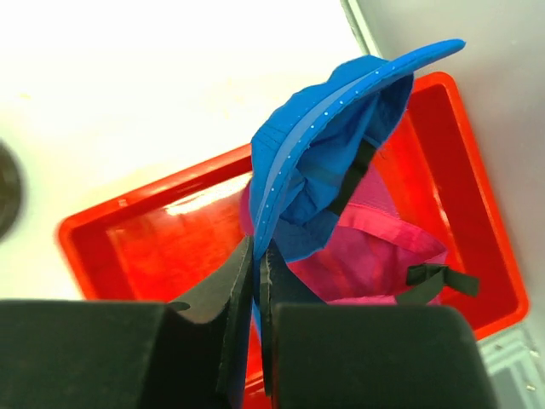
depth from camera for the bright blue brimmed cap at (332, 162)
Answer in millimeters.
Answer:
roughly 169 mm
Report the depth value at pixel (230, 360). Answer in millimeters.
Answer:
roughly 66 mm
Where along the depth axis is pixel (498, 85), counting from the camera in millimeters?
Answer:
roughly 316 mm
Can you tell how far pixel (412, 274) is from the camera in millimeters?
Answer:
roughly 326 mm
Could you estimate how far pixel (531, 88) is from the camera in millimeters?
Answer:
roughly 288 mm
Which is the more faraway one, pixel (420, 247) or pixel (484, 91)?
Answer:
pixel (420, 247)
